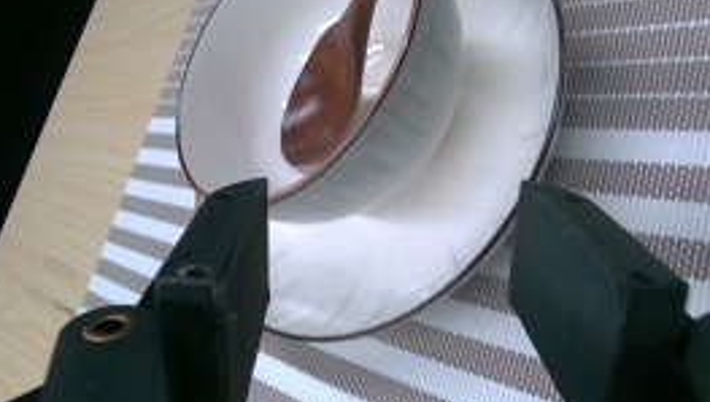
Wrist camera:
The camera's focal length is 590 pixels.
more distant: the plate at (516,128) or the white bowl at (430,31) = the plate
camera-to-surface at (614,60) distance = 204 mm
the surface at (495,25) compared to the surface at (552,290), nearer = the surface at (552,290)
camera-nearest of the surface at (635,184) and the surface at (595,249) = the surface at (595,249)
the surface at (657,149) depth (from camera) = 186 mm
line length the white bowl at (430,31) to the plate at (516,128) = 56 mm
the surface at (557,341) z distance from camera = 89 mm
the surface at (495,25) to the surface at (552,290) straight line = 163 mm
